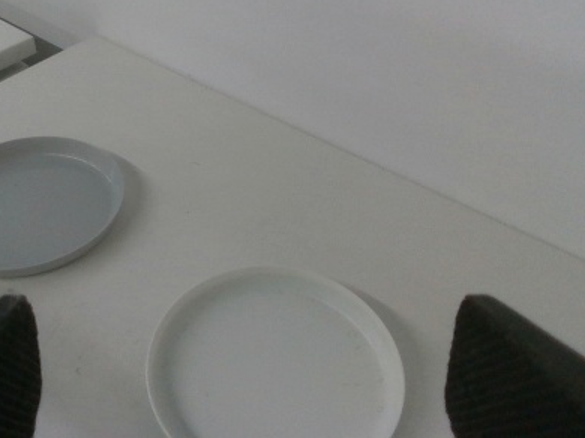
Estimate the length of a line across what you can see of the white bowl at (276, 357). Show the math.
Physical size ≈ 19.0 cm
Edge pixels: (150, 352), (398, 352)
Size in pixels = 398 - 150 = 248 px
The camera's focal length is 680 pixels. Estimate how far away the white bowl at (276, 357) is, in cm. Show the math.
Depth = focal length · physical size / size in pixels = 680 · 19.0 / 248 = 52.1 cm
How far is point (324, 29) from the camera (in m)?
0.659
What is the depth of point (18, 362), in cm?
10.7
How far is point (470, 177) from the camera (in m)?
0.636
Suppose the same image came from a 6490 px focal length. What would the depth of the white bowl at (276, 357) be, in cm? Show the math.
Depth = focal length · physical size / size in pixels = 6490 · 19.0 / 248 = 497.2 cm
